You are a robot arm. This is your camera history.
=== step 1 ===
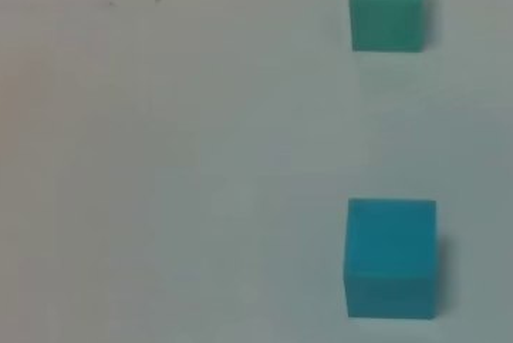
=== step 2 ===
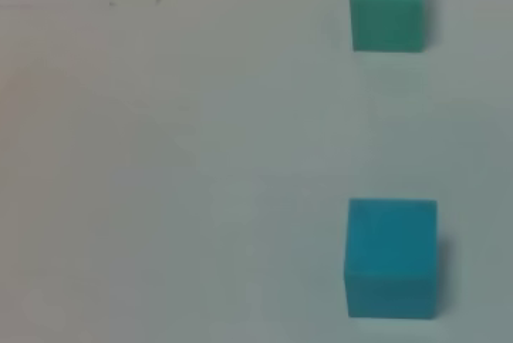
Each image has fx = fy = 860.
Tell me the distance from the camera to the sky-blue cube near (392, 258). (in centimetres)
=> Roughly 37.5 centimeters.
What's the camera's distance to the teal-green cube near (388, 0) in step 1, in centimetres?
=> Roughly 47.6 centimeters.
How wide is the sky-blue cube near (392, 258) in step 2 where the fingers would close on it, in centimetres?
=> Roughly 4.0 centimeters.
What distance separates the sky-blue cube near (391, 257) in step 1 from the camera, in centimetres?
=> Roughly 37.6 centimeters.
